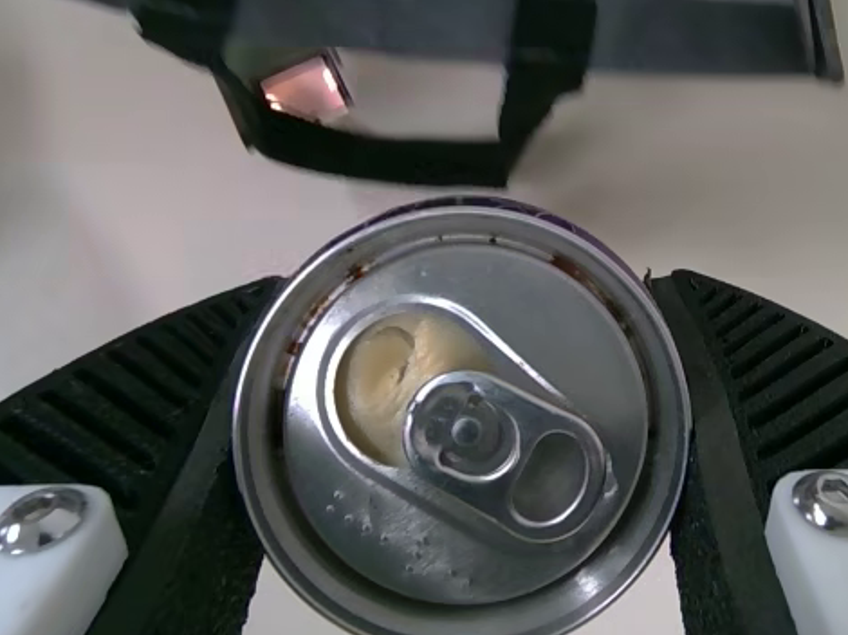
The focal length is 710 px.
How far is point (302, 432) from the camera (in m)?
0.087
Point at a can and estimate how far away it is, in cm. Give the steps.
Position in the image: (464, 412)
Opposite edges: (258, 531), (665, 328)
Apparent size = sqrt((665 - 258)**2 + (531 - 328)**2) = 455 px
Physical size ~ 5.5 cm
Depth = focal length * physical size / apparent size = 710 * 5.5 / 455 = 8.6 cm
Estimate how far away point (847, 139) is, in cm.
35.8
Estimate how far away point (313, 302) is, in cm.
9.0
